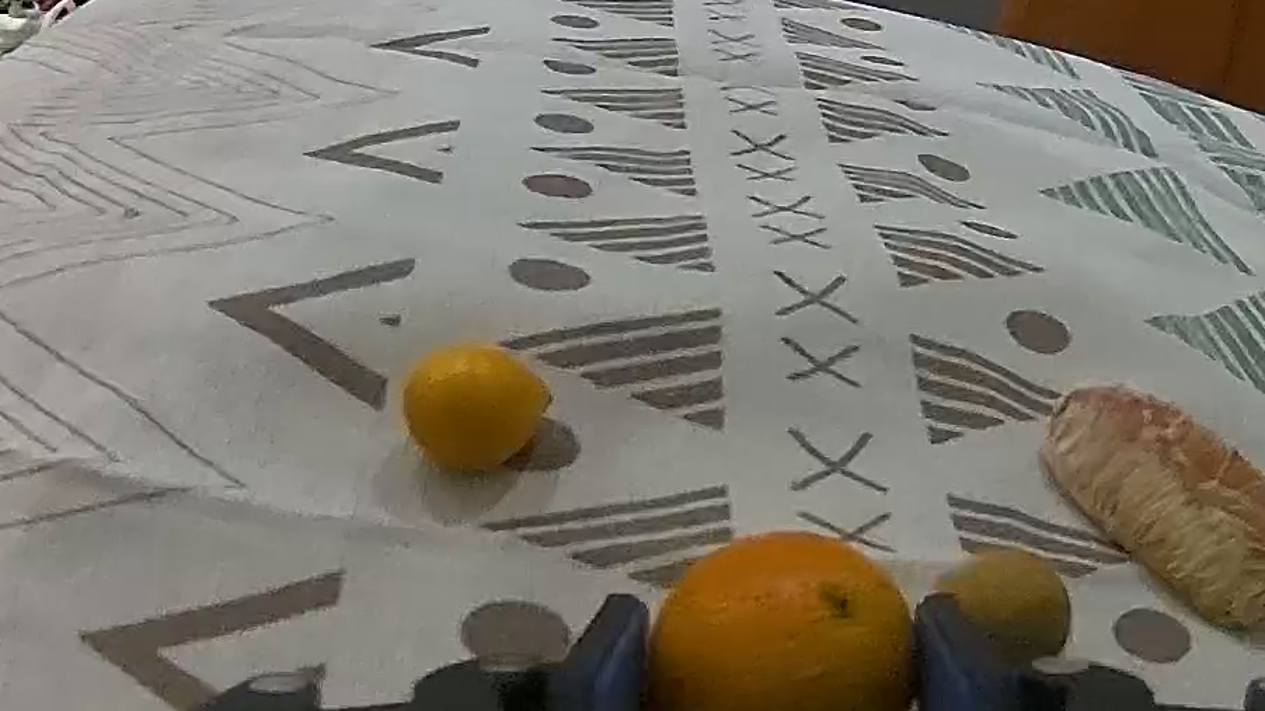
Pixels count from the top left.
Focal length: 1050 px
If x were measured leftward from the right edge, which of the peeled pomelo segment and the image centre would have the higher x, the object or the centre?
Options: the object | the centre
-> the centre
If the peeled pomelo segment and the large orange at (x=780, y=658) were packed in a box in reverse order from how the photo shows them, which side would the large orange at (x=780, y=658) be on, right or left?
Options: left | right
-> right
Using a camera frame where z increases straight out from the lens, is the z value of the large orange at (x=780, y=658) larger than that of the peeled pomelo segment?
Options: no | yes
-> no
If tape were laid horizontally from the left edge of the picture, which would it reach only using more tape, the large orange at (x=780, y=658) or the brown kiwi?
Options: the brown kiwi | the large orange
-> the brown kiwi
